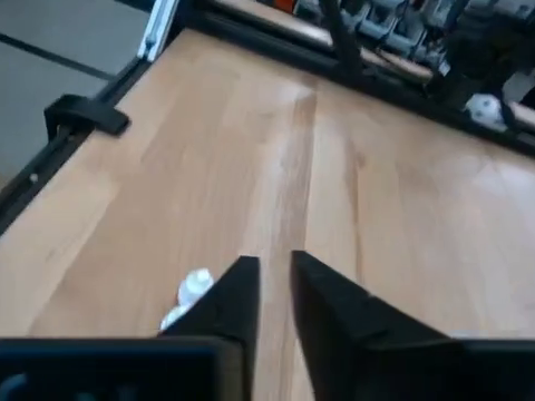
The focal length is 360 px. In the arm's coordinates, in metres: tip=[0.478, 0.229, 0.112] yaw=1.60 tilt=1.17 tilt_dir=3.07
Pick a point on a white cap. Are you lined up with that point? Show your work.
White cap: at (197, 283)
Going straight down, the gripper lands at: (209, 389)
Error right in the image ≈ -0.016 m
Error up in the image ≈ 0.032 m
Image right, in the arm's axes = (cos(yaw), sin(yaw)) = (cos(1.60), sin(1.60)) = (-0.029, 1.000)
Image up, in the arm's axes = (-sin(yaw), cos(yaw)) = (-1.000, -0.029)
Move = error right · image right + error up · image up = -0.016 · (-0.029, 1.000) + 0.032 · (-1.000, -0.029) = (-0.032, -0.017) m
Target = tip + move = (0.478, 0.229) + (-0.032, -0.017) = (0.446, 0.212) m
Distance to move = √((-0.032)² + (-0.017)²) = 0.036 m
Lined up (within 0.02 m)? 0.036 ≥ 0.02, so no
